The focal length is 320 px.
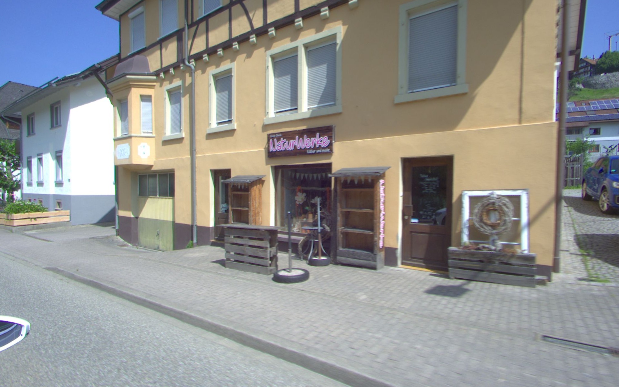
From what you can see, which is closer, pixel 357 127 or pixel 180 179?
pixel 357 127

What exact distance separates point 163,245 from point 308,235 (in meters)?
6.92

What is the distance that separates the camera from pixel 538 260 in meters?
4.71

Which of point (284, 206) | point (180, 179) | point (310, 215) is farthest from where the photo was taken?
point (180, 179)

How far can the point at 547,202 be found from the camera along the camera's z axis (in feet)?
15.9

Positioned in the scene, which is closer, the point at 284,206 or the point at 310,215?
the point at 310,215

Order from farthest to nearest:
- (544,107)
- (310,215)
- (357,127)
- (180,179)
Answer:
(180,179), (310,215), (357,127), (544,107)

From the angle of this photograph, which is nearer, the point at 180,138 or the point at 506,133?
the point at 506,133

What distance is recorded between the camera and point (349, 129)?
6.85 metres

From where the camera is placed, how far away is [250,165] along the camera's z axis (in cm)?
866

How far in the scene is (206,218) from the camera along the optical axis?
32.5ft

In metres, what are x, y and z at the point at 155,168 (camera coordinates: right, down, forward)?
(-5.64, -1.08, 11.59)

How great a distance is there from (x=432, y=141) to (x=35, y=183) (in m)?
25.3

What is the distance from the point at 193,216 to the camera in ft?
33.7

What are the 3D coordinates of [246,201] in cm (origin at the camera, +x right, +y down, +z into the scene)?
(-174, 4, 870)

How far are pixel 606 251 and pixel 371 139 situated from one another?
15.8ft

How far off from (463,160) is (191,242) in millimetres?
8169

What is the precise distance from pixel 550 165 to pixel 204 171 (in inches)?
340

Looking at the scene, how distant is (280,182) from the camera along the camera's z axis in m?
8.60

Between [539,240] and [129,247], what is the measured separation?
495 inches

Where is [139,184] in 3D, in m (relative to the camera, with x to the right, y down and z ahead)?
(-6.93, -0.57, 12.88)

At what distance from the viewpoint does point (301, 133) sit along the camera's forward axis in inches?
295

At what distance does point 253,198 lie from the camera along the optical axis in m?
8.06
